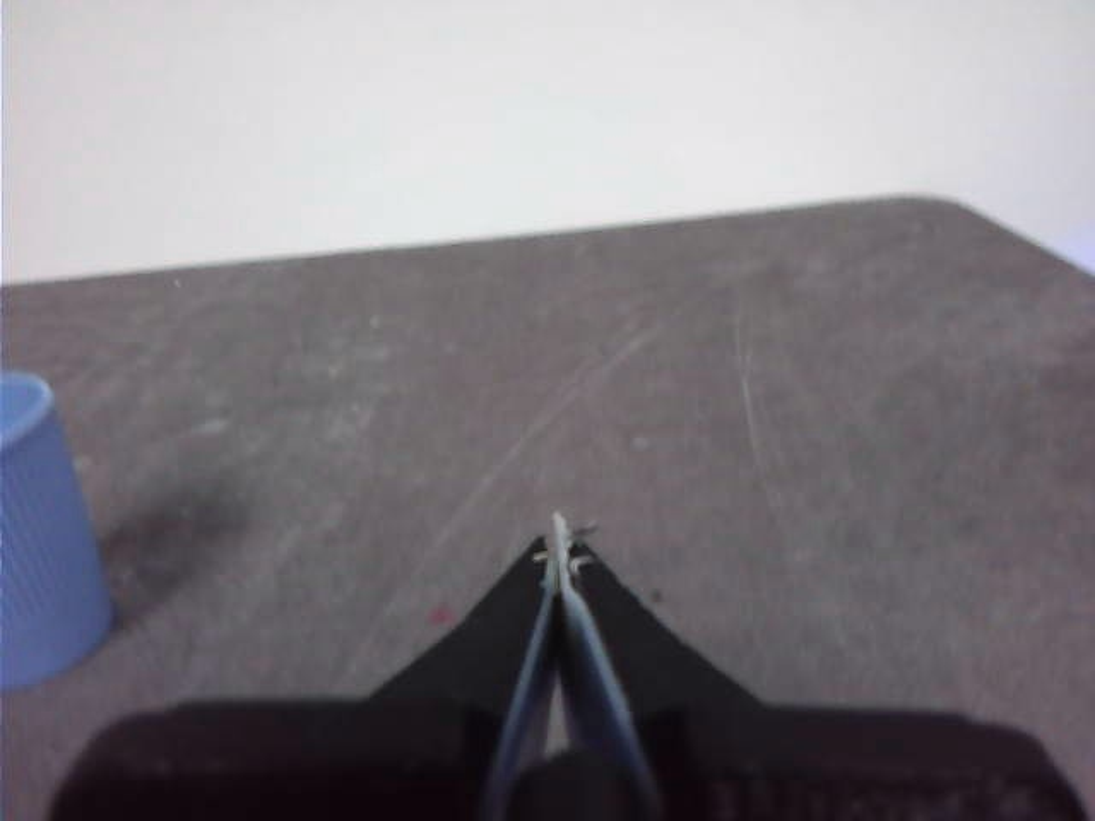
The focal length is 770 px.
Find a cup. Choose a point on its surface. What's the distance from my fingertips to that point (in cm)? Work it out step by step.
Where the fingertips would meet: at (560, 556), depth ≈ 13.4 cm
Cup: at (43, 531), depth ≈ 28.6 cm
Forward = object depth − fingertip depth = 28.6 − 13.4 = 15.2 cm
Right of the fingertips ≈ -19.1 cm
Down from the fingertips ≈ 2.0 cm
Total distance = √(forward² + right² + down²) = √(15.2² + (-19.1)² + 2.0²) = 24.5 cm
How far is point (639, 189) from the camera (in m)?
0.74
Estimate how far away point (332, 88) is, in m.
0.68
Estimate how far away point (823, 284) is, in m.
0.59
